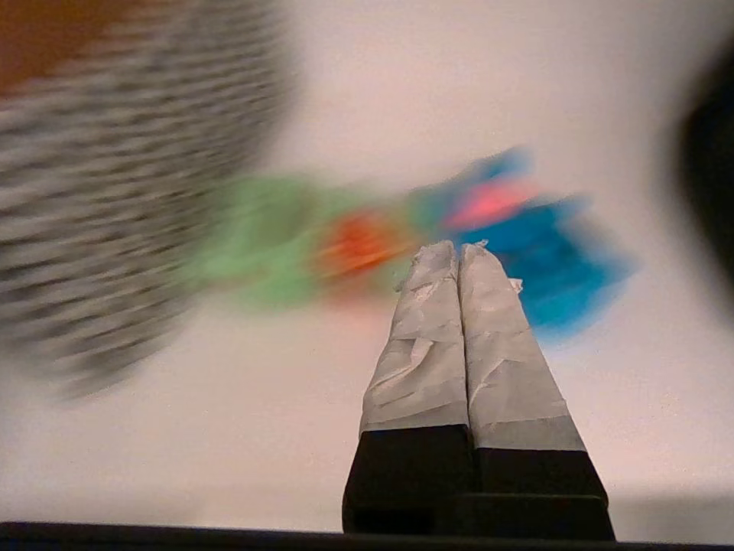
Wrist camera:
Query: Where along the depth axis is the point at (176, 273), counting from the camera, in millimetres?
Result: 370 mm
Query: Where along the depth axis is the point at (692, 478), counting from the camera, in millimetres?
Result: 336 mm
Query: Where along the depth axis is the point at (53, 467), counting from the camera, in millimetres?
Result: 337 mm
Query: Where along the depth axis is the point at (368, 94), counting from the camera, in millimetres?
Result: 607 mm
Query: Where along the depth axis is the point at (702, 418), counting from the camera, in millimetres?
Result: 364 mm
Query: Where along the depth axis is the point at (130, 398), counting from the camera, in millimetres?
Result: 365 mm
